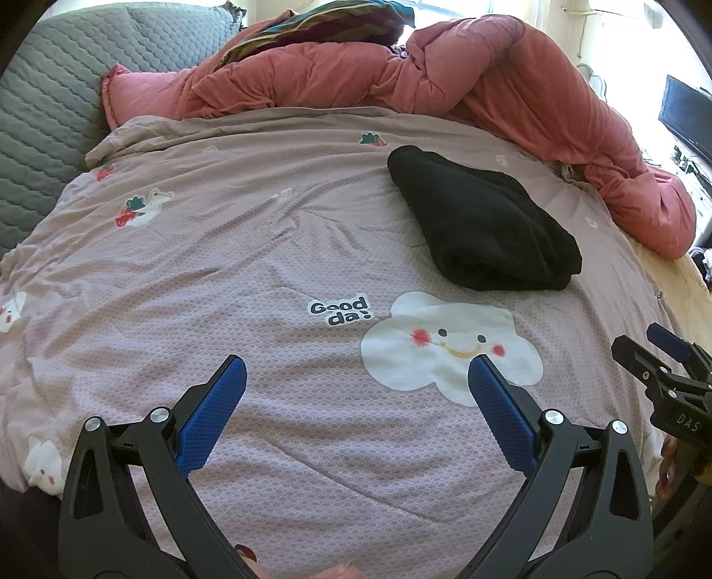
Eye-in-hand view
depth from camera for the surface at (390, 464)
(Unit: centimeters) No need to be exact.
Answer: 14 cm
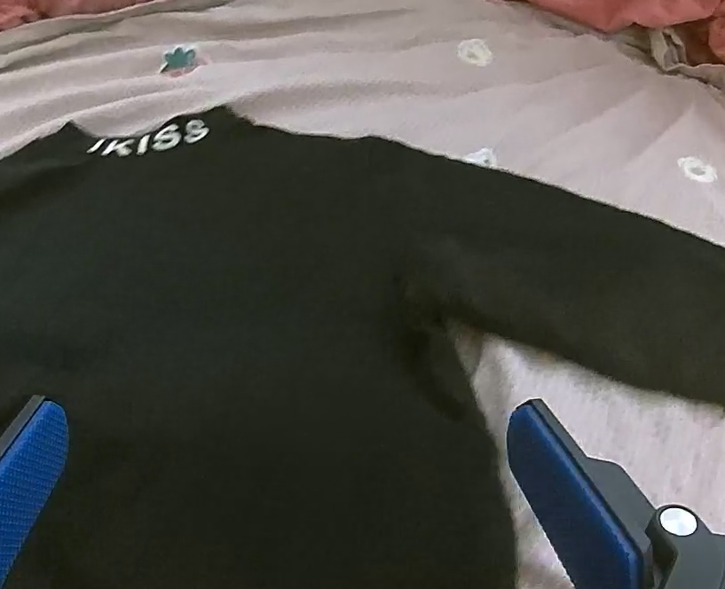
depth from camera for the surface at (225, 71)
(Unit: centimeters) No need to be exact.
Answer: 45 cm
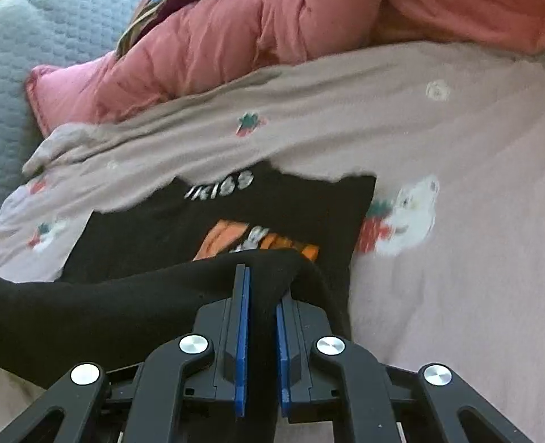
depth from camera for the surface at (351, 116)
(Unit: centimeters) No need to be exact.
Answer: 44 cm
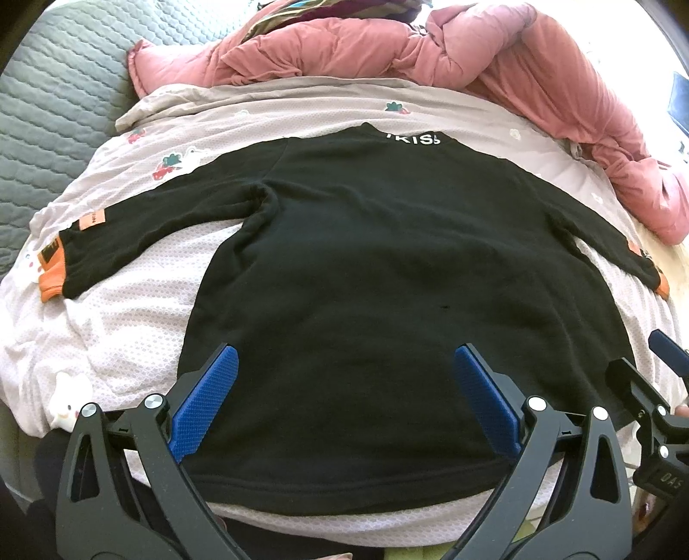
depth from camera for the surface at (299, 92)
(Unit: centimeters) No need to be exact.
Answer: 48 cm
